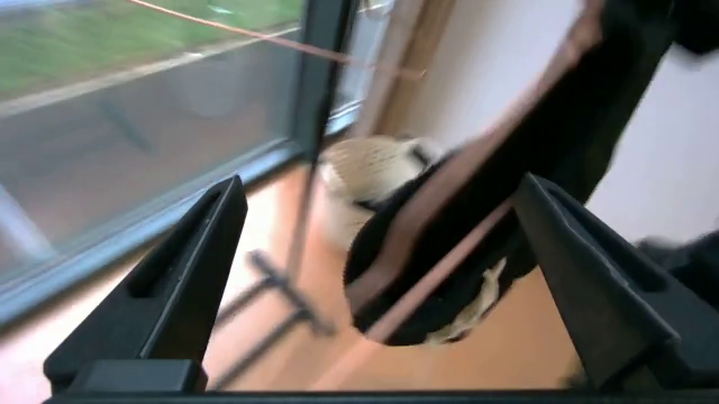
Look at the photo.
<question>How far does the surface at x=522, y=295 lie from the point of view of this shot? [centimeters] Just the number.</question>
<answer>143.9</answer>
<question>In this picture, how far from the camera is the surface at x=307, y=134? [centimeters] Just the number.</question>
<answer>156.0</answer>
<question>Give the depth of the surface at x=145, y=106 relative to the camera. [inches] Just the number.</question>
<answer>38.4</answer>
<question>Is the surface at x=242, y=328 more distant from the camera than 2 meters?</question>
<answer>no</answer>
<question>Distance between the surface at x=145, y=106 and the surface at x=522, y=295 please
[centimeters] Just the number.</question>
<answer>145.1</answer>
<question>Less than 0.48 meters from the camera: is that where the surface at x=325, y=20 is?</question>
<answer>no</answer>
